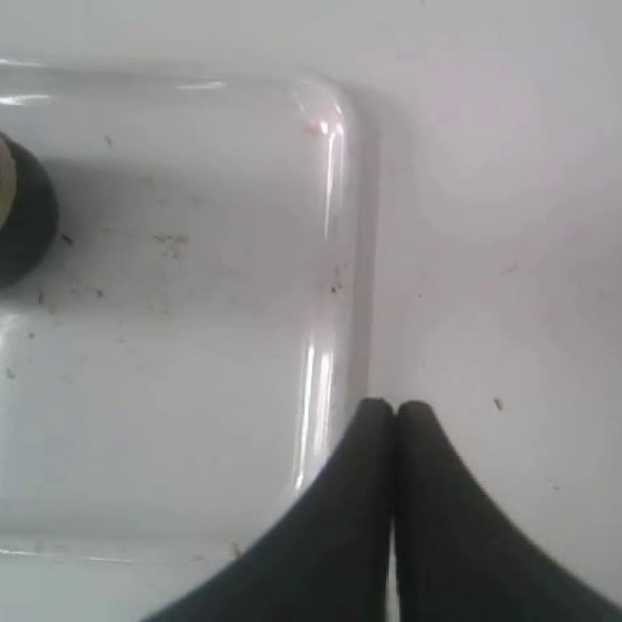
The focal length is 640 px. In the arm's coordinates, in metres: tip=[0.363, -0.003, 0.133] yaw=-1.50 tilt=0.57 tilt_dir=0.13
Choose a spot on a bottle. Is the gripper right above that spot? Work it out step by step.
Bottle: pixel (21, 213)
Spot straight below the gripper: (398, 438)
Gap right in the image ~ -0.138 m
Gap up in the image ~ 0.078 m
Image right, in the arm's axes = (cos(yaw), sin(yaw)) = (cos(-1.50), sin(-1.50)) = (0.071, -0.997)
Image up, in the arm's axes = (-sin(yaw), cos(yaw)) = (0.997, 0.071)
Move = gap right * image right + gap up * image up = -0.138 * (0.071, -0.997) + 0.078 * (0.997, 0.071) = (0.068, 0.143) m
Target = tip + move = (0.363, -0.003) + (0.068, 0.143) = (0.431, 0.140) m
Length of the move = sqrt(0.068**2 + 0.143**2) = 0.158 m
Lined up (within 0.02 m)? 0.158 >= 0.02, so no
